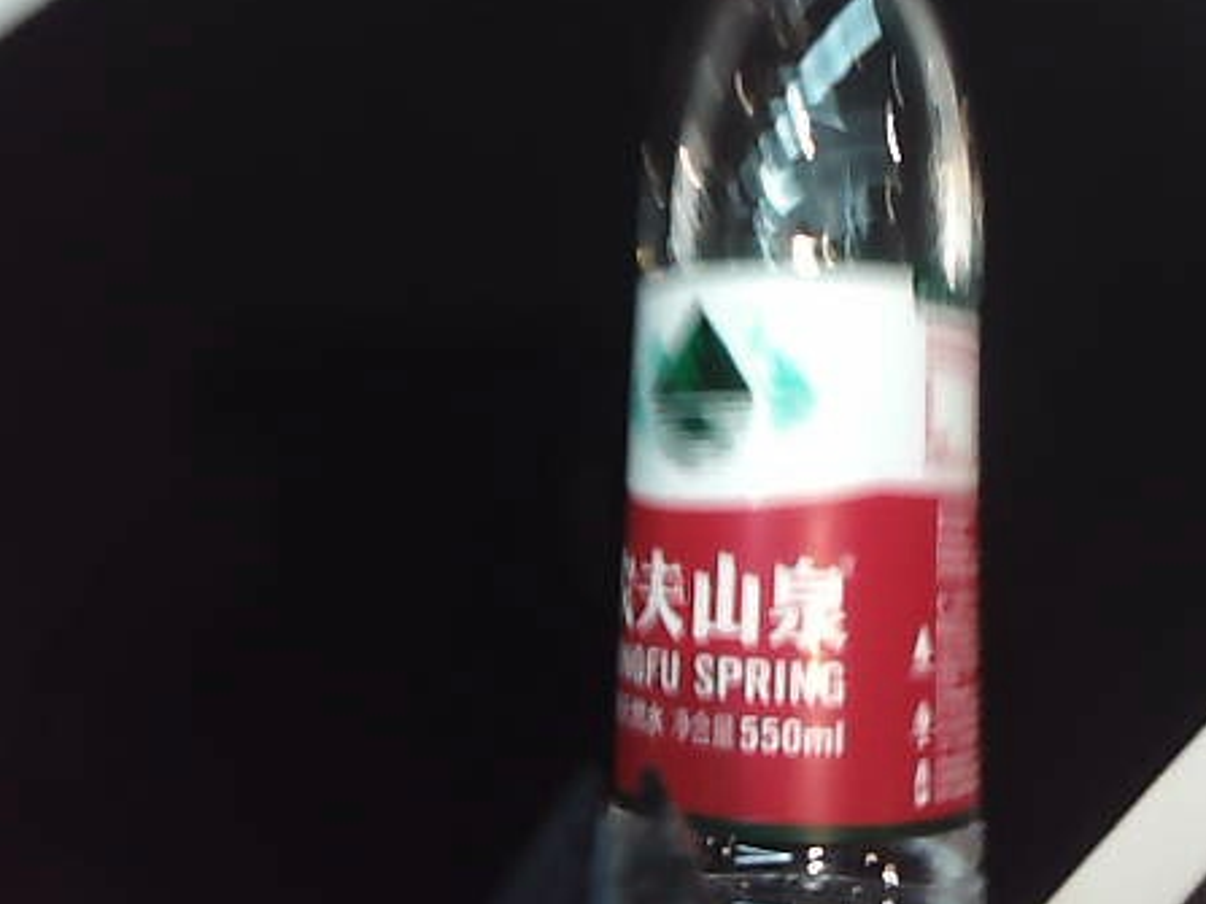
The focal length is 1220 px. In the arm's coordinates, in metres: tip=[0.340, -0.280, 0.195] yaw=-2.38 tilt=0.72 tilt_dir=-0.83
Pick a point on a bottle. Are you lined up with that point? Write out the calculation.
Bottle: at (789, 489)
Going straight down, the gripper lands at: (661, 700)
Gap right in the picture ≈ 0.020 m
Gap up in the picture ≈ 0.034 m
Picture right, in the arm's axes = (cos(yaw), sin(yaw)) = (cos(-2.38), sin(-2.38)) = (-0.724, -0.690)
Picture up, in the arm's axes = (-sin(yaw), cos(yaw)) = (0.690, -0.724)
Move = gap right · picture right + gap up · picture up = 0.020 · (-0.724, -0.690) + 0.034 · (0.690, -0.724) = (0.009, -0.038) m
Goal = tip + move = (0.340, -0.280) + (0.009, -0.038) = (0.349, -0.318) m
Distance to move = √(0.009² + (-0.038)²) = 0.039 m
Lined up (within 0.02 m)? 0.039 ≥ 0.02, so no
